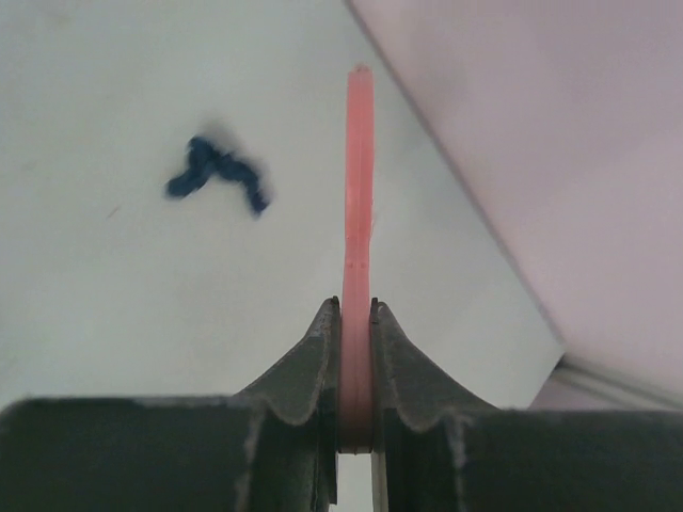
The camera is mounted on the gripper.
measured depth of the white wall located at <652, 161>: 0.279 m
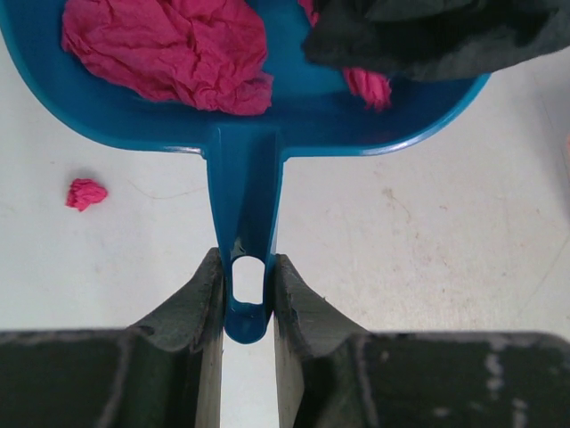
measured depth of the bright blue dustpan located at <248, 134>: 0.099 m
